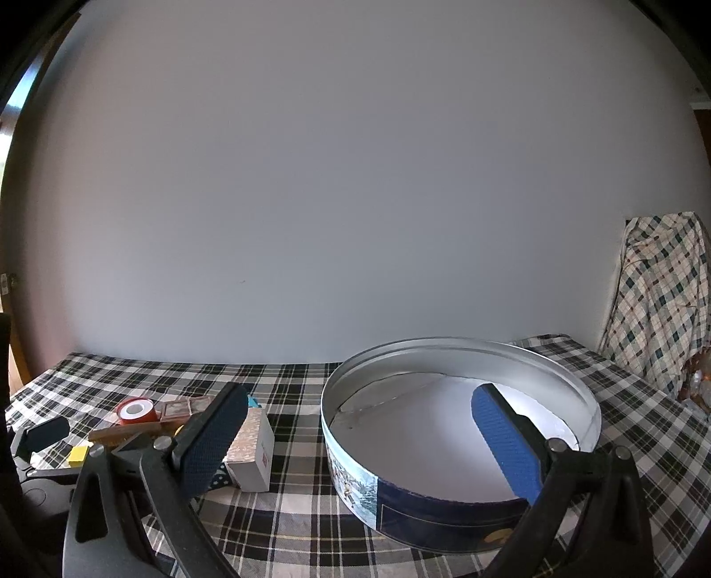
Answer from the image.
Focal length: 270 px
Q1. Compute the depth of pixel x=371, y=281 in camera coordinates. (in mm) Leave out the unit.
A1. 413

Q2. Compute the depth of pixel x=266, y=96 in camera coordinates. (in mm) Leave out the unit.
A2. 318

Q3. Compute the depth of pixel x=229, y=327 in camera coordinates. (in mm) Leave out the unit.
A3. 415

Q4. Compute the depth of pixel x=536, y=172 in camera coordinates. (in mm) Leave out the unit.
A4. 380

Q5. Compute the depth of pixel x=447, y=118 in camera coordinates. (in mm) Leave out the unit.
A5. 349

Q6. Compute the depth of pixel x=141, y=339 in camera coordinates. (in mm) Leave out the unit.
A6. 408

